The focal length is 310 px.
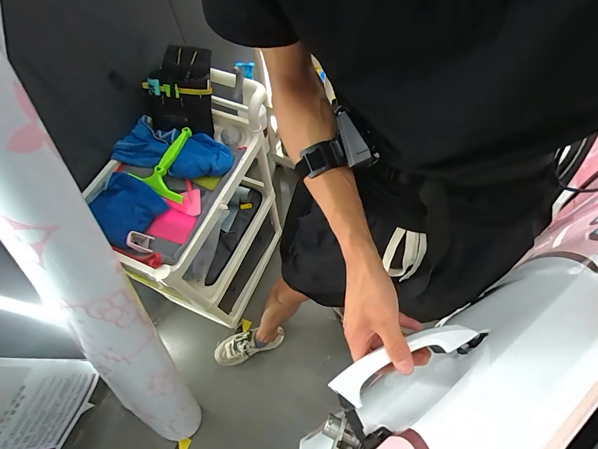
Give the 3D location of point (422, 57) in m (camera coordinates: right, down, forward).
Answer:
(0.099, -0.134, 0.251)

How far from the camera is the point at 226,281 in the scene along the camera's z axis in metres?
1.008

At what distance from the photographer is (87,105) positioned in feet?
2.099

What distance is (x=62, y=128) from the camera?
0.556 m

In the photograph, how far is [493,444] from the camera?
0.235 metres

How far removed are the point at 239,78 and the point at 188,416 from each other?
3.457ft

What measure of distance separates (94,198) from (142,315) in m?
0.303

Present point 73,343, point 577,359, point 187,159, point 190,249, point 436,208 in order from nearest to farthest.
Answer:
point 577,359, point 436,208, point 190,249, point 187,159, point 73,343

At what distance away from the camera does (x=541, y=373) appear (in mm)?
261

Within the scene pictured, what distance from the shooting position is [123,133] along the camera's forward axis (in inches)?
32.01

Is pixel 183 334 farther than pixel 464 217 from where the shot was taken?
Yes

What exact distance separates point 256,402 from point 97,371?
0.581 metres

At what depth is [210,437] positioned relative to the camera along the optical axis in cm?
114.6

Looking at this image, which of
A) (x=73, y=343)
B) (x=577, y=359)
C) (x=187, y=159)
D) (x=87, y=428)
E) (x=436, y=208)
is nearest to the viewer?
(x=577, y=359)

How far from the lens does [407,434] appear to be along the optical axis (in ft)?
0.988

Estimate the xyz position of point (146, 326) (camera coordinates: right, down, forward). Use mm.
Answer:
(-381, 256, 783)

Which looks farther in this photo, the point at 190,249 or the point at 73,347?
the point at 73,347

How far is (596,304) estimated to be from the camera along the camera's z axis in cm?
30.2

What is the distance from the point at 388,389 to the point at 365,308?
5.73 inches

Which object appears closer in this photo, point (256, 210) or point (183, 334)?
point (256, 210)

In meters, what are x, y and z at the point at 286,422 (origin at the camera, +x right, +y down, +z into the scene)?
(-0.050, 0.780, 1.229)

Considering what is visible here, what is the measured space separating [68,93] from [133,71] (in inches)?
11.67

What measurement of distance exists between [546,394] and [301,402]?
1.182m
